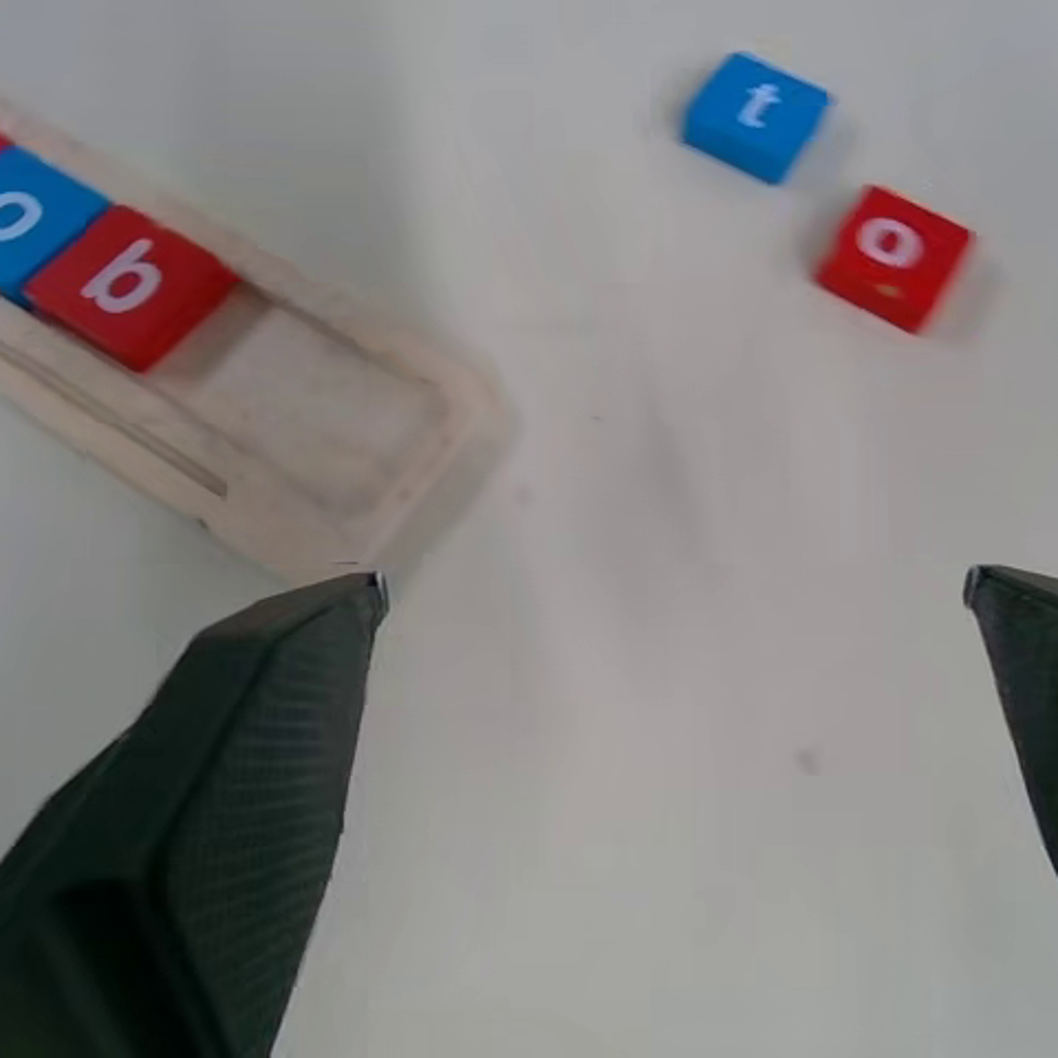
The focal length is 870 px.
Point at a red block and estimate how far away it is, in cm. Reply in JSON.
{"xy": [133, 285], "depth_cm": 20.7}
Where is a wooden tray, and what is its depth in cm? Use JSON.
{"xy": [300, 424], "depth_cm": 20.3}
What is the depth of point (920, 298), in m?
0.211
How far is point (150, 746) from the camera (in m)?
0.063
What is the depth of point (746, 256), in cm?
22.6
